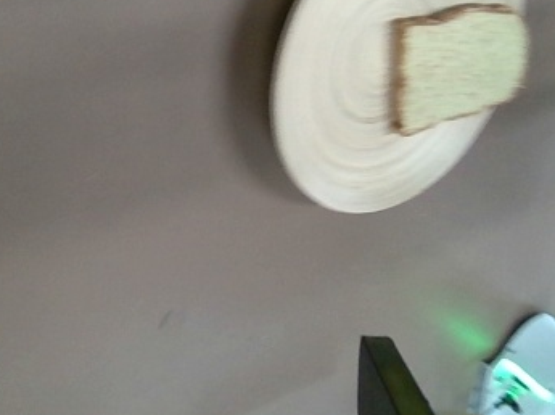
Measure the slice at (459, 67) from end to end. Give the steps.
True span ~ 10.9 cm
Edges: (459, 7), (459, 116)
Apparent span = 116 - 7 = 109 px
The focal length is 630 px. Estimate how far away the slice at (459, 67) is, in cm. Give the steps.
Distance = focal length * true span / apparent span = 630 * 10.9 / 109 = 63.0 cm
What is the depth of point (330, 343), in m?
0.739
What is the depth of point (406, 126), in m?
0.605
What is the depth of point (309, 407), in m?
0.767
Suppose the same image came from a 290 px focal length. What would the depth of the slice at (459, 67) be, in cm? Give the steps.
Distance = focal length * true span / apparent span = 290 * 10.9 / 109 = 29.0 cm
